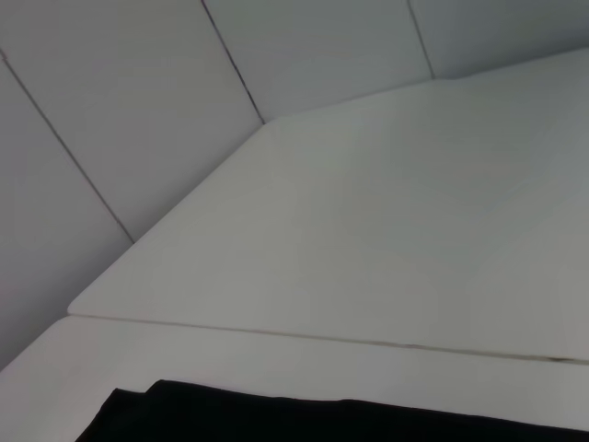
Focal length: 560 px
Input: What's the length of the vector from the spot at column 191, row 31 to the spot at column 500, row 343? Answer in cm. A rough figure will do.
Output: 86 centimeters
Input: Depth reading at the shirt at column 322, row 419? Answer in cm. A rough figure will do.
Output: 42 centimeters
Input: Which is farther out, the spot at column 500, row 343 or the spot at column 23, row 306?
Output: The spot at column 23, row 306
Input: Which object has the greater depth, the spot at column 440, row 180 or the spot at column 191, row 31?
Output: The spot at column 191, row 31
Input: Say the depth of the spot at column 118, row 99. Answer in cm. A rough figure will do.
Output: 95 centimeters
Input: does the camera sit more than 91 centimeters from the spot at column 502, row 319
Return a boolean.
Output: False
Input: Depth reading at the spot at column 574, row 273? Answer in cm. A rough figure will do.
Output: 44 centimeters
